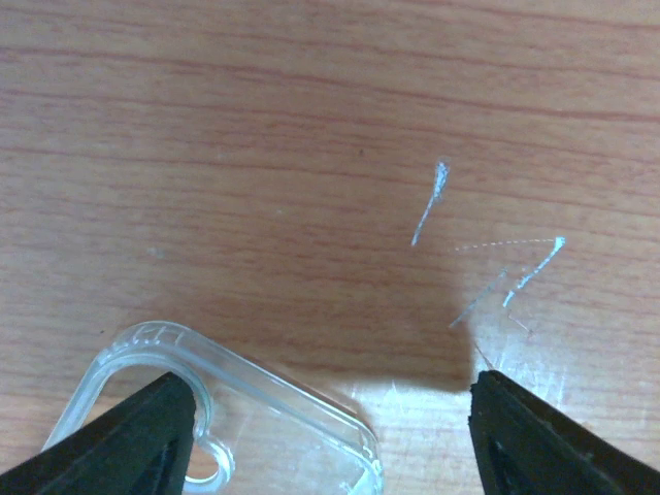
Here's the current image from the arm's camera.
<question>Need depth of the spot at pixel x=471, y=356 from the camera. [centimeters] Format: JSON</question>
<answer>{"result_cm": 9.9}</answer>
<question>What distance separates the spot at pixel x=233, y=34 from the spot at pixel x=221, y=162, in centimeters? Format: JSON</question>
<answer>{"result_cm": 2.5}</answer>
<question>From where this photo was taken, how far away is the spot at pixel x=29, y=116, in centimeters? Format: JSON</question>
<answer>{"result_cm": 8.4}</answer>
